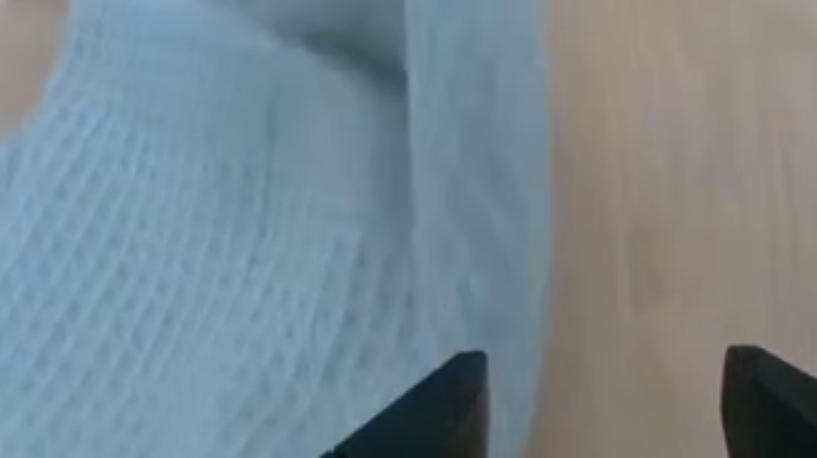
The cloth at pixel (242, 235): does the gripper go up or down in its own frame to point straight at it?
Go down.
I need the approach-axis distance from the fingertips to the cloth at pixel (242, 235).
Around 4.7 inches forward.
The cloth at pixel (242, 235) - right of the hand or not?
Nope.
